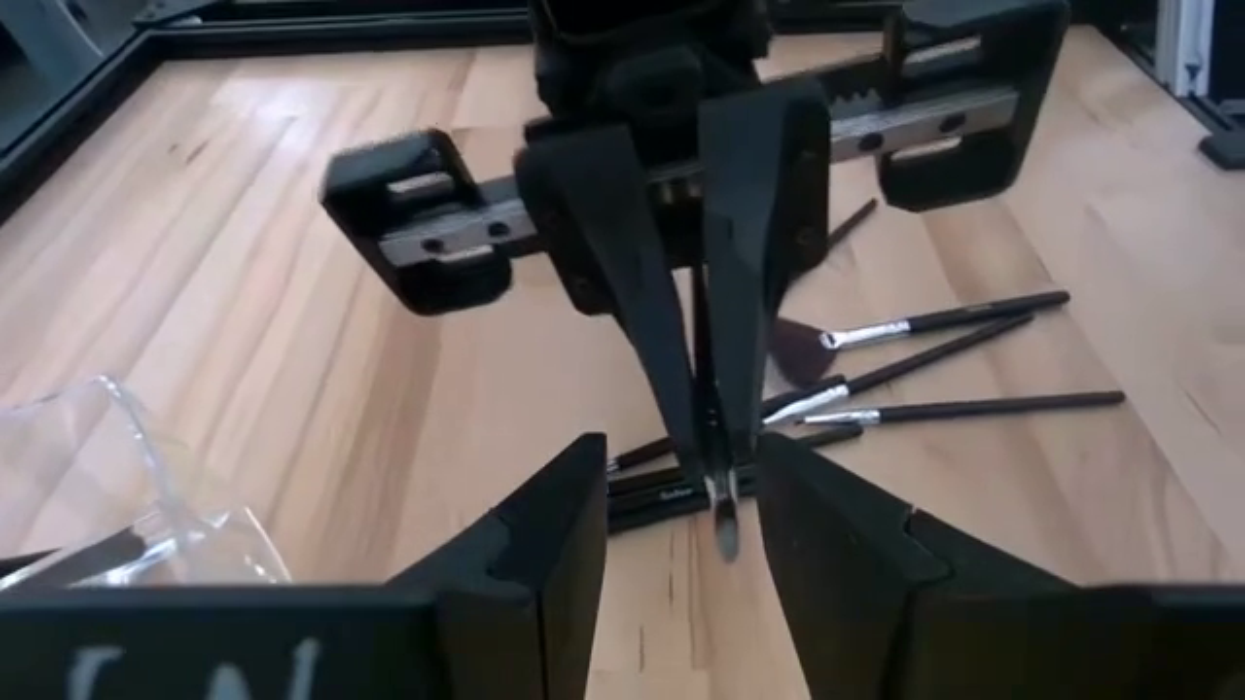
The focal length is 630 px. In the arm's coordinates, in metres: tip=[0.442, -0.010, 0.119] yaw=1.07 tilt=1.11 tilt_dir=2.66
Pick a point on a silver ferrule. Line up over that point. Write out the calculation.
Silver ferrule: pixel (841, 339)
Spot straight below the gripper: (677, 686)
Error right in the image ≈ 0.081 m
Error up in the image ≈ 0.139 m
Image right, in the arm's axes = (cos(yaw), sin(yaw)) = (cos(1.07), sin(1.07)) = (0.480, 0.877)
Image up, in the arm's axes = (-sin(yaw), cos(yaw)) = (-0.877, 0.480)
Move = error right × image right + error up × image up = 0.081 × (0.480, 0.877) + 0.139 × (-0.877, 0.480) = (-0.083, 0.138) m
Target = tip + move = (0.442, -0.010) + (-0.083, 0.138) = (0.359, 0.128) m
Length of the move = √((-0.083)² + 0.138²) = 0.161 m
Already lined up (within 0.02 m)? 0.161 ≥ 0.02, so no
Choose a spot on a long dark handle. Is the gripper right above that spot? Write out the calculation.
Long dark handle: pixel (983, 312)
Spot straight below the gripper: (677, 686)
Error right in the image ≈ 0.150 m
Error up in the image ≈ 0.154 m
Image right, in the arm's axes = (cos(yaw), sin(yaw)) = (cos(1.07), sin(1.07)) = (0.480, 0.877)
Image up, in the arm's axes = (-sin(yaw), cos(yaw)) = (-0.877, 0.480)
Move = error right × image right + error up × image up = 0.150 × (0.480, 0.877) + 0.154 × (-0.877, 0.480) = (-0.063, 0.205) m
Target = tip + move = (0.442, -0.010) + (-0.063, 0.205) = (0.379, 0.195) m
Length of the move = √((-0.063)² + 0.205²) = 0.214 m
Lined up (within 0.02 m)? 0.214 ≥ 0.02, so no
